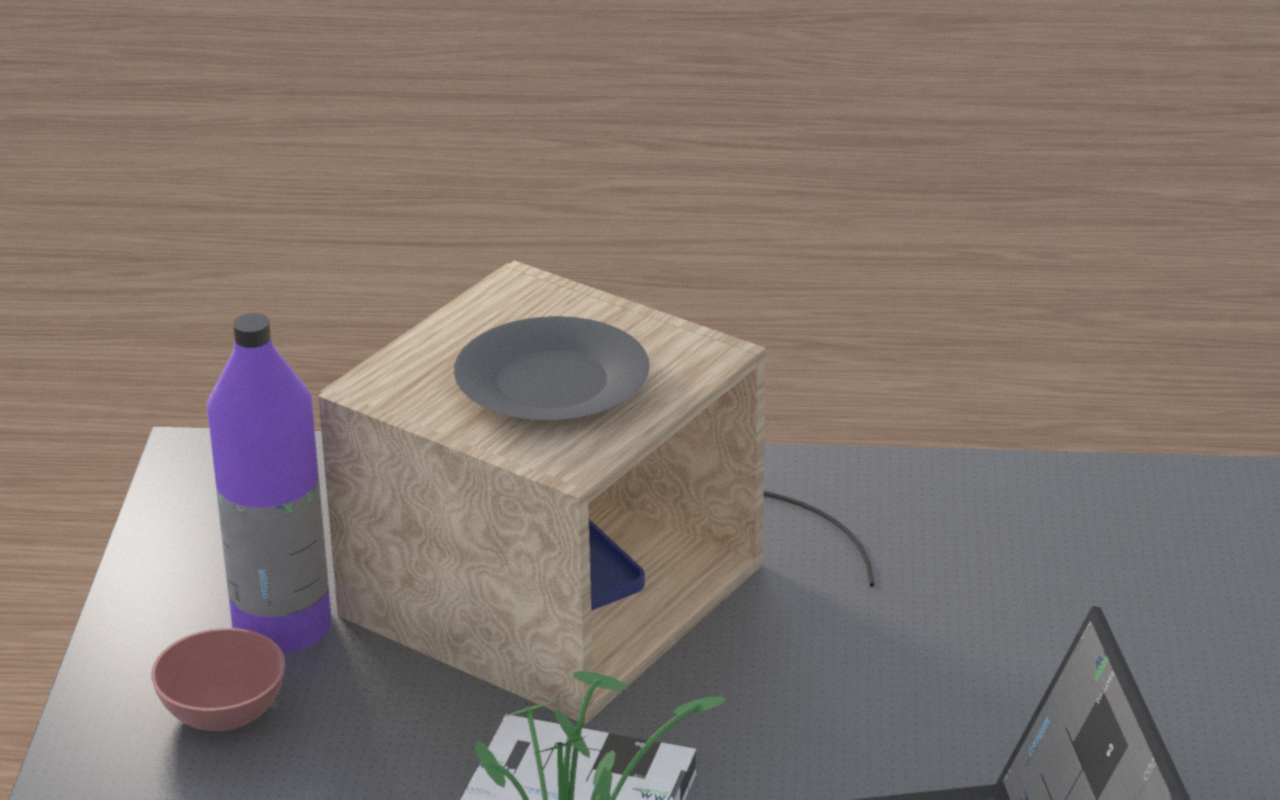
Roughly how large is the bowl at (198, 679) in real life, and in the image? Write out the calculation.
Physical span ≈ 11.0 cm
Edge pixels: (151, 679), (282, 679)
Span in pixels = 282 - 151 = 131 px
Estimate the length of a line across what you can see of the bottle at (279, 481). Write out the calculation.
Physical span ≈ 8.6 cm
Edge pixels: (216, 488), (318, 477)
Span in pixels = √((318 - 216)² + (488 - 477)²) = 103 px
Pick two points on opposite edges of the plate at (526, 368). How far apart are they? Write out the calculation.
Physical span ≈ 16.5 cm
Edge pixels: (454, 368), (649, 368)
Span in pixels = 649 - 454 = 195 px
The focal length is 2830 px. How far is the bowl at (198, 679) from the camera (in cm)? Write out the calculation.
Depth = focal length × physical span / span in pixels = 2830 × 11.0 / 131 = 237.6 cm
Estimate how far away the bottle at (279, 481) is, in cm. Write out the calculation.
Depth = focal length × physical span / span in pixels = 2830 × 8.6 / 103 = 236.3 cm
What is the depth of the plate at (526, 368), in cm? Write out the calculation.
Depth = focal length × physical span / span in pixels = 2830 × 16.5 / 195 = 239.5 cm
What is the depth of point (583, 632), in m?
2.334
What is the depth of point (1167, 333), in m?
4.586
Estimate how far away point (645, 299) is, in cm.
469.8
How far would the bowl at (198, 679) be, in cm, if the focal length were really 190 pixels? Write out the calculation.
Depth = focal length × physical span / span in pixels = 190 × 11.0 / 131 = 16.0 cm
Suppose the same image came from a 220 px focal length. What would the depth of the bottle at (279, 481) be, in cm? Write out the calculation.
Depth = focal length × physical span / span in pixels = 220 × 8.6 / 103 = 18.4 cm
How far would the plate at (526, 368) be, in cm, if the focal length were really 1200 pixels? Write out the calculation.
Depth = focal length × physical span / span in pixels = 1200 × 16.5 / 195 = 101.5 cm
